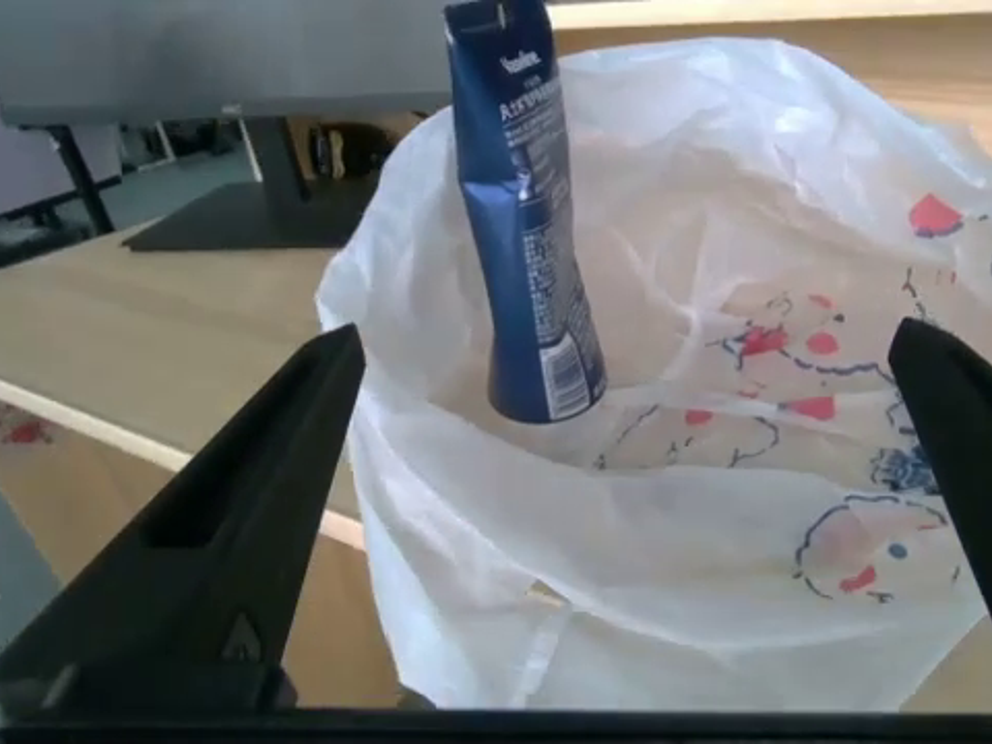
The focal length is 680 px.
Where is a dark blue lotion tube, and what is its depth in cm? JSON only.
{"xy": [509, 114], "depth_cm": 20.4}
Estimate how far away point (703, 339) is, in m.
0.370
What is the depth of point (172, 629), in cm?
6.3
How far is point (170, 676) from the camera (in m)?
0.061
